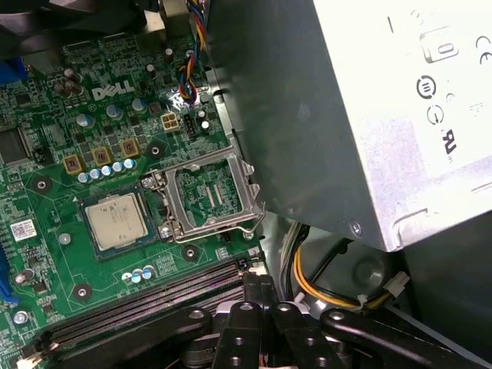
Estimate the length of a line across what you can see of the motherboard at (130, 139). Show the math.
Real size ≈ 18.8 cm
Endpoints: (130, 34), (130, 314)
Size in the image = 314 − 34 = 280 px
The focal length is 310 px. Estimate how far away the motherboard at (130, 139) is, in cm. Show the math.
Distance from the camera = focal length × real size / size in the image = 310 × 18.8 / 280 = 20.8 cm
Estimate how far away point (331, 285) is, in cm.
24.7
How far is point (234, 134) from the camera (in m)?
0.227
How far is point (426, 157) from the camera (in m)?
0.086
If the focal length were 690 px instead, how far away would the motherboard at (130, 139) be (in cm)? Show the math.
Distance from the camera = focal length × real size / size in the image = 690 × 18.8 / 280 = 46.3 cm
